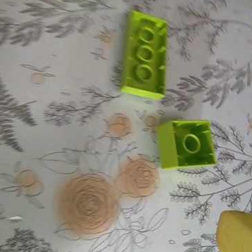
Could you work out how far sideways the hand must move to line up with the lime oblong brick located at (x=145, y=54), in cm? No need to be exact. 4 centimetres right
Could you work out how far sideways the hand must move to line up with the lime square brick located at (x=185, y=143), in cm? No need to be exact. 7 centimetres right
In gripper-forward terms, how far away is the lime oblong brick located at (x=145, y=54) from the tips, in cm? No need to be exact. 14 centimetres
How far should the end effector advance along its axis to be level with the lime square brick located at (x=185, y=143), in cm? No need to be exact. 10 centimetres
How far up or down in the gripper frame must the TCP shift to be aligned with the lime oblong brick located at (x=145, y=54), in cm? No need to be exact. 3 centimetres up
